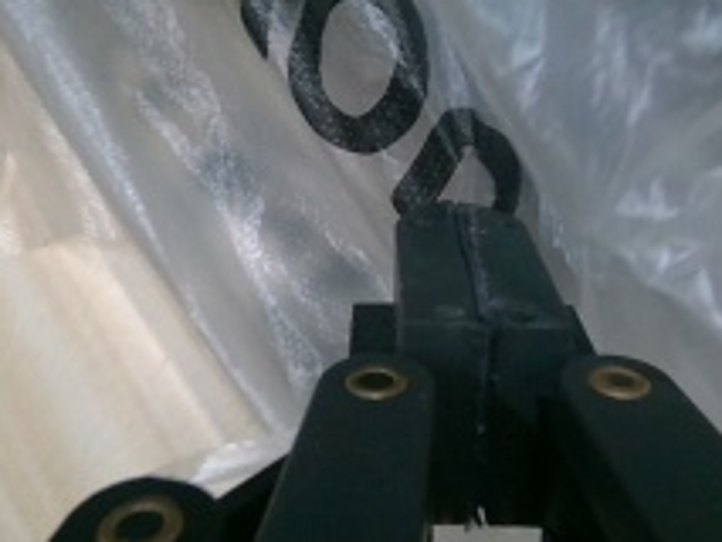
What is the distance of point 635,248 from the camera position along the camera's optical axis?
146 mm

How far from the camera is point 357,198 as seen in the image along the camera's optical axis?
159mm

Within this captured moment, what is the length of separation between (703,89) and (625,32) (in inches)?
0.84

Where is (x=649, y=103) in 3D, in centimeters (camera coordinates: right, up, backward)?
(6.3, 3.7, -15.7)

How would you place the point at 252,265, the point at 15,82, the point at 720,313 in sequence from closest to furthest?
the point at 720,313
the point at 252,265
the point at 15,82

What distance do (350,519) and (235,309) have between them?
111 millimetres

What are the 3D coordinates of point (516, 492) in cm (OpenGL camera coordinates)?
(1.7, -2.4, -8.1)

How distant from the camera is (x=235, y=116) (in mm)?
165

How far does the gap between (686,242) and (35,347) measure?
14.3 cm

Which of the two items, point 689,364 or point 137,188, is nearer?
point 689,364

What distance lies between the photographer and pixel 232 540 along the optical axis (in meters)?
0.063

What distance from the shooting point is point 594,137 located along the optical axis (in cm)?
15.7

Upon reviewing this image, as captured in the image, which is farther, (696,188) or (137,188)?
(137,188)

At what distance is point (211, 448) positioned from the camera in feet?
0.521

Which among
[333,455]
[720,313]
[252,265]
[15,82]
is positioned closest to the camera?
[333,455]

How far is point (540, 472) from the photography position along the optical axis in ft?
0.259

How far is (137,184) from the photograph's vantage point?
170 millimetres

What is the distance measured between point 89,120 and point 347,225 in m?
0.066

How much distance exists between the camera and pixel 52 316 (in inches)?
6.80

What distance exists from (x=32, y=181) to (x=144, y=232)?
0.035 metres

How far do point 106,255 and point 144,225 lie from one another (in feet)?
0.040

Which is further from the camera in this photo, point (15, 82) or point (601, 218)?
point (15, 82)

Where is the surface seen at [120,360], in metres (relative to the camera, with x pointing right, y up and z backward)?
(-0.053, -0.020, -0.167)
